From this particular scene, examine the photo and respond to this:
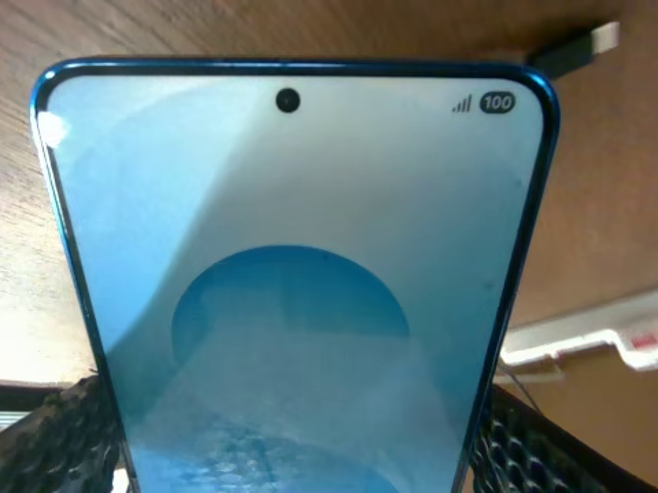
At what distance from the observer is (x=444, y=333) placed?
82 mm

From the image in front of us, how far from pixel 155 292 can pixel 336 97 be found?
45 mm

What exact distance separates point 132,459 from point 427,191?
0.274 feet

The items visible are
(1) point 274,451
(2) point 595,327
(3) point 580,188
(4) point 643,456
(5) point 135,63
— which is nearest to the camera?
(5) point 135,63

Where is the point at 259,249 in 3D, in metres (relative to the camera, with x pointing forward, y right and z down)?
(0.074, -0.012, 0.001)

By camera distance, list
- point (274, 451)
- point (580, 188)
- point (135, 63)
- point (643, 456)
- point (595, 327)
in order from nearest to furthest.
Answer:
1. point (135, 63)
2. point (274, 451)
3. point (580, 188)
4. point (595, 327)
5. point (643, 456)

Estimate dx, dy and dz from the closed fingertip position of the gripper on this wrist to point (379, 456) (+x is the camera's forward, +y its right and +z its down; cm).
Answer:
(0.0, 1.7, 1.1)

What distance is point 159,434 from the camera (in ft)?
0.30

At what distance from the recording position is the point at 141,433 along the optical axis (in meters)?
0.09

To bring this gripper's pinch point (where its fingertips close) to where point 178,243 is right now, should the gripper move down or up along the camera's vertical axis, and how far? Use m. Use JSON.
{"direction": "up", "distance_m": 0.034}

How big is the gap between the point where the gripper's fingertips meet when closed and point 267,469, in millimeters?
16

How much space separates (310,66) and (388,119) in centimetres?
1.3

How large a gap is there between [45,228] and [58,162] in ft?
0.41

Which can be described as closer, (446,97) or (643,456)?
(446,97)

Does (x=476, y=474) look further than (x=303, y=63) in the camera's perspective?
Yes

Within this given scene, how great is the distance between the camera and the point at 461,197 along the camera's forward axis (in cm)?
7.0

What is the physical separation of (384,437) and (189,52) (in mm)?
105

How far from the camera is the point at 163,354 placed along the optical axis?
0.08m

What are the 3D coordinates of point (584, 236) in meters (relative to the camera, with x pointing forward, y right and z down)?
(0.279, 0.155, -0.006)

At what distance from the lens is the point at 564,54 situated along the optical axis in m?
0.14

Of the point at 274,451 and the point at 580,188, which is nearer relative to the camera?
the point at 274,451

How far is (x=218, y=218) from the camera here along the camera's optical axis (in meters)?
0.07

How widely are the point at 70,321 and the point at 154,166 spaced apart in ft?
0.76

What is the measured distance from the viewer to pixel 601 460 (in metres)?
0.06

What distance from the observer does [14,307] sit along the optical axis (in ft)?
0.74

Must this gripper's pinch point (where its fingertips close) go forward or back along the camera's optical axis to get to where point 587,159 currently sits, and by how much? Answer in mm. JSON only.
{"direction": "forward", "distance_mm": 107}

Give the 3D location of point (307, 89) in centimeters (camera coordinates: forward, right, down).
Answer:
(6.3, -0.3, -2.2)
